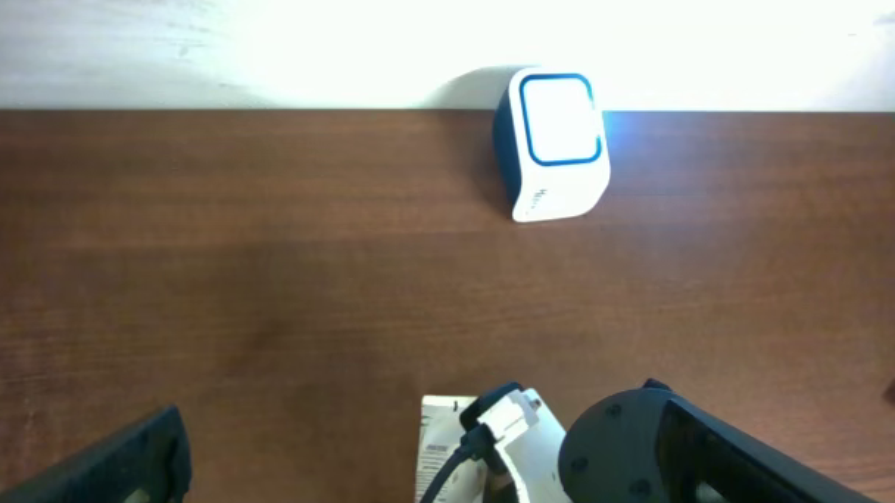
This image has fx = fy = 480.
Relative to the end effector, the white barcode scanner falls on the right.
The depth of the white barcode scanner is 44.1 cm.
